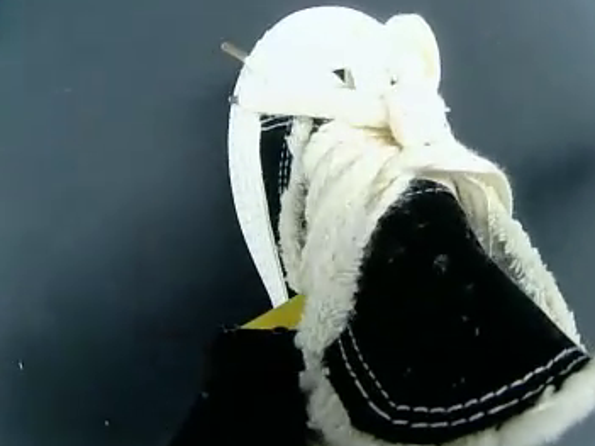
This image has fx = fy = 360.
Need depth of point (594,66) from the camera. (in cm) No need to be exact. Just the number.
=> 20
If I'm looking through this camera, how far away is point (312,0)? (in cm) No need to be exact. Just the number.
=> 19
Less than 40 cm between the lens and point (502,158)? (Y/N)
=> Y
What distance is point (112,11) from the camera at? (in cm) No need to be exact. Just the number.
=> 19
Between point (312,0) and point (565,290), how far is it? (in cm) No need to be exact. Just the number.
=> 25
Distance of point (211,211) from the lens? (in cm) No need to be exact. Just the number.
=> 18
